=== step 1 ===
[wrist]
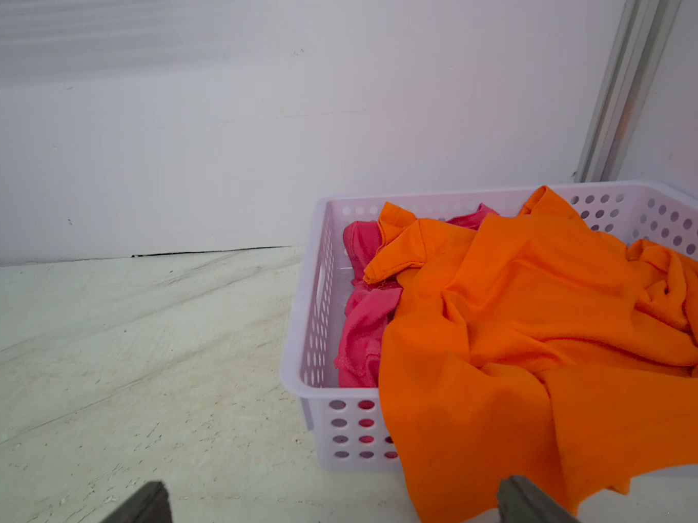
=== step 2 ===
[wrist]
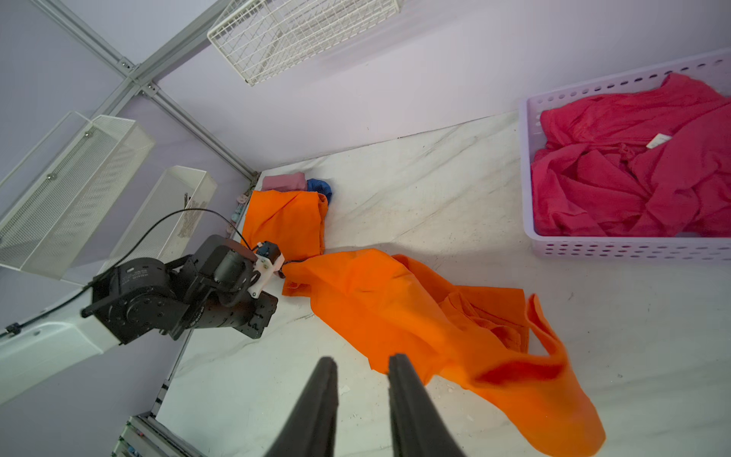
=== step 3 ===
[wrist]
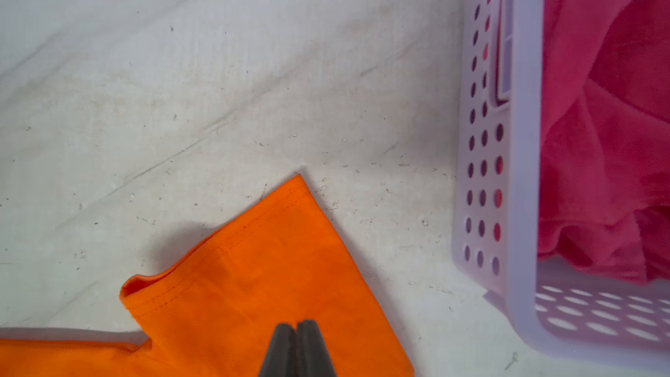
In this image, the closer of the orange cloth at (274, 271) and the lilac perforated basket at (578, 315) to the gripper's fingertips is the orange cloth.
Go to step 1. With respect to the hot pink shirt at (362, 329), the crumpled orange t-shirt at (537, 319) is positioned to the right in the frame.
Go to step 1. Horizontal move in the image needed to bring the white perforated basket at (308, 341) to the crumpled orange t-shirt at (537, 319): right.
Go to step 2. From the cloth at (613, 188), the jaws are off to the left as seen in the photo.
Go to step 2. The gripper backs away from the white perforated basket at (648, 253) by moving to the left.
